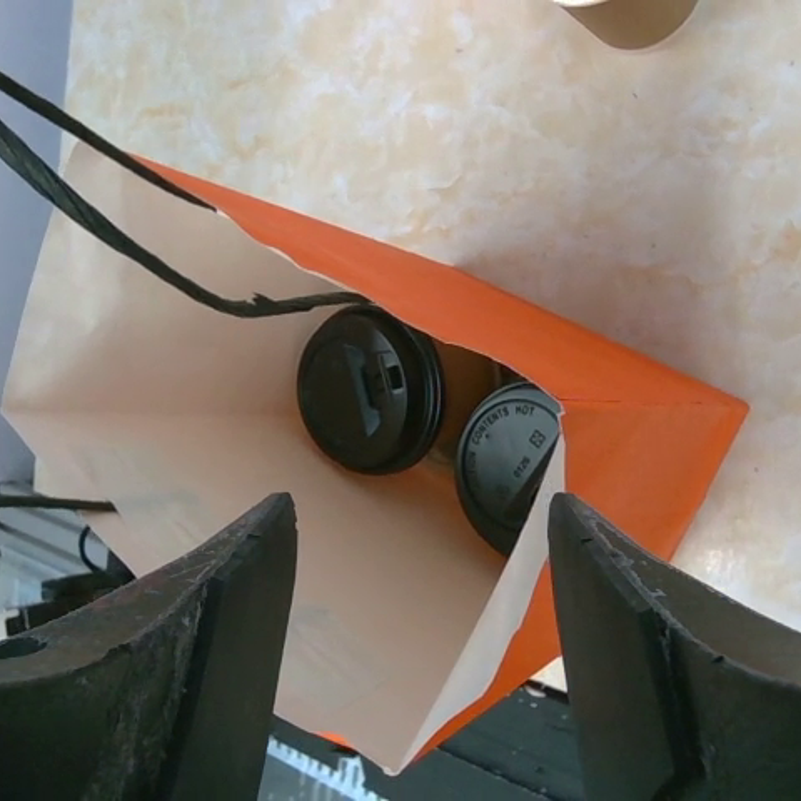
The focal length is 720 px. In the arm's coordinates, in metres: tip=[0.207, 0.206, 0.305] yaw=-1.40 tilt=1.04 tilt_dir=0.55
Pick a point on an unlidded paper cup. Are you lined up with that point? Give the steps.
Unlidded paper cup: at (634, 32)
Where the gripper would land if lowered straight down: (687, 472)
Offset right in the image ≈ -0.026 m
Offset up in the image ≈ 0.237 m
Image right, in the arm's axes = (cos(yaw), sin(yaw)) = (cos(-1.40), sin(-1.40)) = (0.170, -0.985)
Image up, in the arm's axes = (-sin(yaw), cos(yaw)) = (0.985, 0.170)
Move = offset right × image right + offset up × image up = -0.026 × (0.170, -0.985) + 0.237 × (0.985, 0.170) = (0.229, 0.066) m
New position = tip + move = (0.207, 0.206) + (0.229, 0.066) = (0.436, 0.272) m
Length of the move = √(0.229² + 0.066²) = 0.238 m
Lined up (within 0.02 m)? 0.238 ≥ 0.02, so no
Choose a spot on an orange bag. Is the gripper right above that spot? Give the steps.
Orange bag: at (147, 396)
Where the gripper would land if lowered straight down: (687, 472)
Offset right in the image ≈ -0.198 m
Offset up in the image ≈ 0.034 m
Image right, in the arm's axes = (cos(yaw), sin(yaw)) = (cos(-1.40), sin(-1.40)) = (0.170, -0.985)
Image up, in the arm's axes = (-sin(yaw), cos(yaw)) = (0.985, 0.170)
Move = offset right × image right + offset up × image up = -0.198 × (0.170, -0.985) + 0.034 × (0.985, 0.170) = (0.000, 0.201) m
New position = tip + move = (0.207, 0.206) + (0.000, 0.201) = (0.207, 0.407) m
Length of the move = √(0.000² + 0.201²) = 0.201 m
Lined up (within 0.02 m)? 0.201 ≥ 0.02, so no
